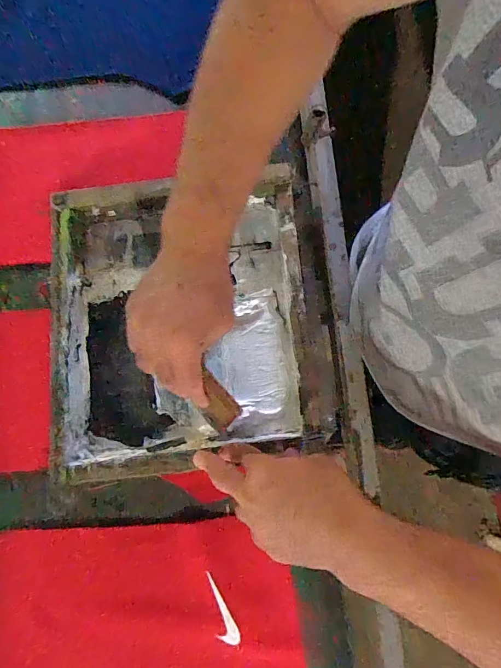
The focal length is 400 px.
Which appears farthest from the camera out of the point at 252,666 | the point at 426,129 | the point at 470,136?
the point at 252,666

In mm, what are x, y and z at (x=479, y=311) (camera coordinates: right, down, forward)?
(162, -16, 280)

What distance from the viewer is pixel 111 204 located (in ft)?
1.595

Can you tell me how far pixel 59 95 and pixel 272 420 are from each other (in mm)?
535

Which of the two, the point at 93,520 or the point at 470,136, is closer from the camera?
the point at 470,136

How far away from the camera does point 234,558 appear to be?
48.1cm

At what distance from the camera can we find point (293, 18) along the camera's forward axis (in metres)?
0.320

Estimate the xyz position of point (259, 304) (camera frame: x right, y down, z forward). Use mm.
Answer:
(11, -36, 492)

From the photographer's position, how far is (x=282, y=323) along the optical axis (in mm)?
489

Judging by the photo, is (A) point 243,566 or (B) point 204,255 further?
(A) point 243,566

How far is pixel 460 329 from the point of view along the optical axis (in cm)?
29.8

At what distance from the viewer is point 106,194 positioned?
481 mm

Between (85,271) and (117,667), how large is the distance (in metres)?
0.457

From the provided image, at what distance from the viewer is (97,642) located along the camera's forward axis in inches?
17.31

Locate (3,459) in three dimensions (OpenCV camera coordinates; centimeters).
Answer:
(-30.3, 15.4, 48.4)

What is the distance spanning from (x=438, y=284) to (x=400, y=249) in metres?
0.043

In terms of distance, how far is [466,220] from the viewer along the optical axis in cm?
25.8

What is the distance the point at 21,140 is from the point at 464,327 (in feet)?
1.941

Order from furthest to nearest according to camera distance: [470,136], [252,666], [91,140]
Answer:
[91,140]
[252,666]
[470,136]

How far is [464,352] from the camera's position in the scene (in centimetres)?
30.1

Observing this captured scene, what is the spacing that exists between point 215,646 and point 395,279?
436 millimetres

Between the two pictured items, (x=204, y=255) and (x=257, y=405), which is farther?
(x=257, y=405)
